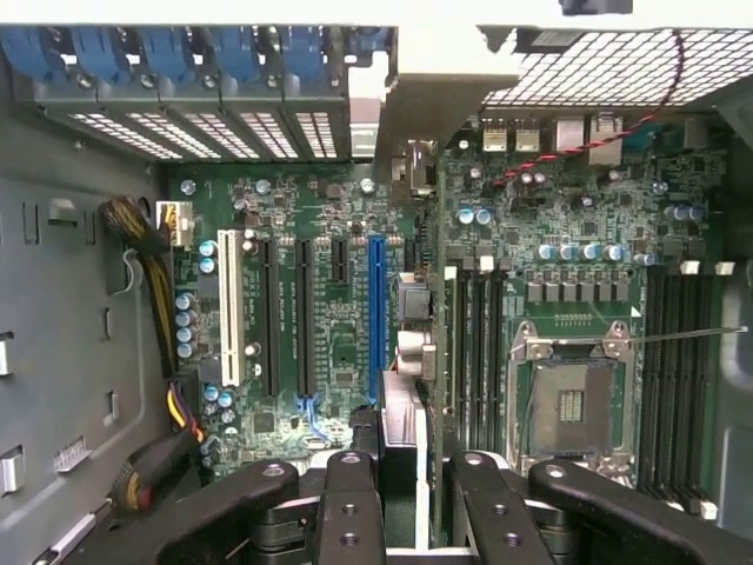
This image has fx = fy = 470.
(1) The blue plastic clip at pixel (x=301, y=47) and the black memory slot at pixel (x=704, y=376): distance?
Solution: 286 mm.
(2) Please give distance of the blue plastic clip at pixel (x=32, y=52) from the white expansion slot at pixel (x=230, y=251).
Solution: 126 mm.
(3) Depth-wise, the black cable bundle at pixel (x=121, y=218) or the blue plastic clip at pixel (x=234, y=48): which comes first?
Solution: The blue plastic clip.
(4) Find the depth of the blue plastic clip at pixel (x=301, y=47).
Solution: 137 mm.
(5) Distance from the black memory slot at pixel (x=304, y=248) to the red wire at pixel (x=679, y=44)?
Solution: 185 mm.
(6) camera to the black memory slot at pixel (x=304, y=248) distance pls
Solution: 257 mm.
